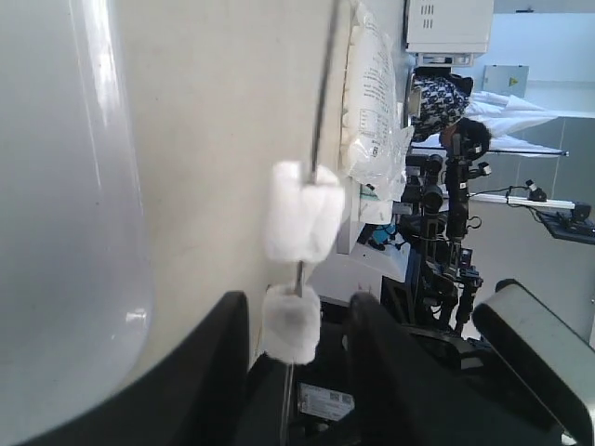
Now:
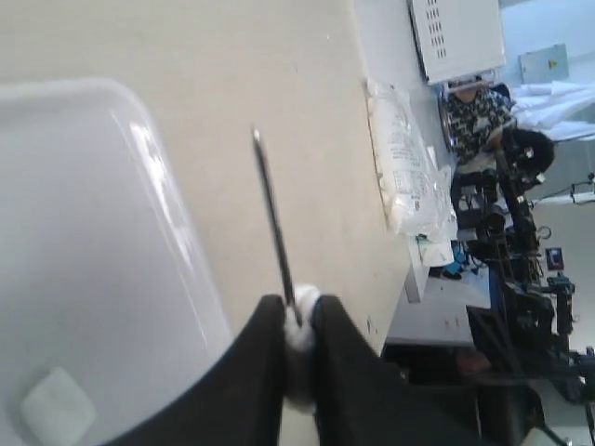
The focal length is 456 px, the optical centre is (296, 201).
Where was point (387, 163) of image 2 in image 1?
[355, 100]
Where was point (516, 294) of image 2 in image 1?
[433, 273]
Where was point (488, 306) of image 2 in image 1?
[402, 281]
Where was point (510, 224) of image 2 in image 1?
[446, 208]
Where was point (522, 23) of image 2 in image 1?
[498, 31]
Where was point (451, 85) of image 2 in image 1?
[425, 59]
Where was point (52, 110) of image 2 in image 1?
out of view
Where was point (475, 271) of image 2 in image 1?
[398, 247]
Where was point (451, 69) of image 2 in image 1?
[432, 42]
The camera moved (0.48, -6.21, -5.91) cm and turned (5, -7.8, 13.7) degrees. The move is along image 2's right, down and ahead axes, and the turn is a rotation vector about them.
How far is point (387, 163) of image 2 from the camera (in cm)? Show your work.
Same point in image 1: (355, 100)
Lens distortion: small
With the camera's turn undone = (355, 100) rotated by (-5, 7.8, -13.7) degrees = (396, 120)
Parallax in y = 120 - 163 = -43 px
Pixels from centre = 120 - 201 = -81 px
Depth = (focal length * move down - pixels from centre * move ahead) / parallax = (456 * (-6.21) - (-81) * (-5.91)) / (-43) = (-2831.76 - 478.71) / (-43) = -3310.47 / (-43) = 77.0 cm
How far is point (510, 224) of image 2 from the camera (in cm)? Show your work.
Same point in image 1: (446, 208)
Lens distortion: small
With the camera's turn undone = (446, 208) rotated by (-5, 7.8, -13.7) degrees = (520, 204)
Parallax in y = 204 - 224 = -20 px
Pixels from centre = 204 - 201 = 3 px
Depth = (focal length * move down - pixels from centre * move ahead) / parallax = (456 * (-6.21) - 3 * (-5.91)) / (-20) = (-2831.76 - (-17.73)) / (-20) = -2814.03 / (-20) = 140.7 cm
